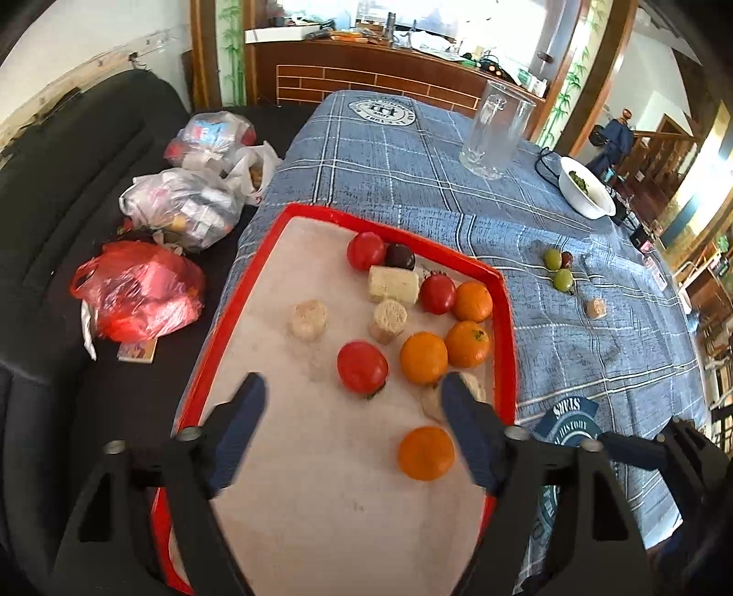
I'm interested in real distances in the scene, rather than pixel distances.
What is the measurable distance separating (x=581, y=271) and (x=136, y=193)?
0.917m

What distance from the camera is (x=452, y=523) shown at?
0.464 ft

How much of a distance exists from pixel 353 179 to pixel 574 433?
0.362 m

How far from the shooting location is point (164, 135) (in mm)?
681

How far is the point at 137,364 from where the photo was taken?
46.2 cm

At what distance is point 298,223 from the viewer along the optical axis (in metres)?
0.230

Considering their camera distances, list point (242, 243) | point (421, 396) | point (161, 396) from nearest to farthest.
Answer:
point (421, 396) → point (242, 243) → point (161, 396)

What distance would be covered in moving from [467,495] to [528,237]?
290 millimetres

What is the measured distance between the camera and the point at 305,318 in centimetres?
18.4

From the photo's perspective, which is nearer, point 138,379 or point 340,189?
point 340,189

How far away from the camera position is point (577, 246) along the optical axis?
300 mm

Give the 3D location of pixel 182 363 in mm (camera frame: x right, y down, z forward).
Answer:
(-341, 125, 486)

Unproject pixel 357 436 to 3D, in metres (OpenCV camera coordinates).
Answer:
(0.003, 0.087, 0.168)

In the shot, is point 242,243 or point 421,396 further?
point 242,243

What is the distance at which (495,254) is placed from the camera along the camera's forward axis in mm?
281

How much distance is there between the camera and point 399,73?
75.7 cm

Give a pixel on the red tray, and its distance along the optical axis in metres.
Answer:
[503,321], 0.214 metres

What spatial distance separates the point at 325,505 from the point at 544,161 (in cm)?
71.7
